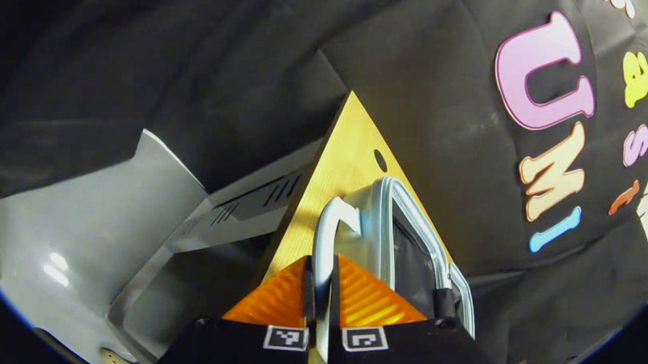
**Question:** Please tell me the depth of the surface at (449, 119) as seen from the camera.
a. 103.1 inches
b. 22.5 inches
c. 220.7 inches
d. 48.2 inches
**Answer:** b. 22.5 inches

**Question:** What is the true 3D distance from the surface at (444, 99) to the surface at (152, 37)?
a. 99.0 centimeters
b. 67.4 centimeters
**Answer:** b. 67.4 centimeters

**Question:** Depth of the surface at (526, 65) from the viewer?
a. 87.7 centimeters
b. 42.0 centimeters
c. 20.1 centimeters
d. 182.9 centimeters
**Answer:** b. 42.0 centimeters

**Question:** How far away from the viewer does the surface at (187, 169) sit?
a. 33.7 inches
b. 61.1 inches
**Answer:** a. 33.7 inches

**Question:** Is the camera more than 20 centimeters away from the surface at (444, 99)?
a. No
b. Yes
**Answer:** b. Yes

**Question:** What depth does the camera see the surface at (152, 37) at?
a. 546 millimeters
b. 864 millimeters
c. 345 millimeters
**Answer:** c. 345 millimeters

